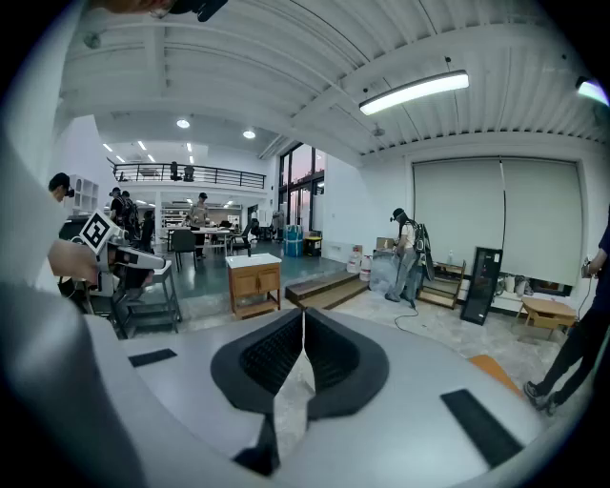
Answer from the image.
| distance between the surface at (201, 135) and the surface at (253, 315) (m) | 7.98 |
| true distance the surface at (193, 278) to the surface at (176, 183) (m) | 5.97 |
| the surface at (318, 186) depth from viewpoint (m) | 4.91 |
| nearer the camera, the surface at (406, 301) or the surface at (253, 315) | surface at (253, 315) |
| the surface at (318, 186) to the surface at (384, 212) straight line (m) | 2.77 |
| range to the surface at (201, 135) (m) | 5.01 |
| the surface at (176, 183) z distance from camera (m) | 5.00 |
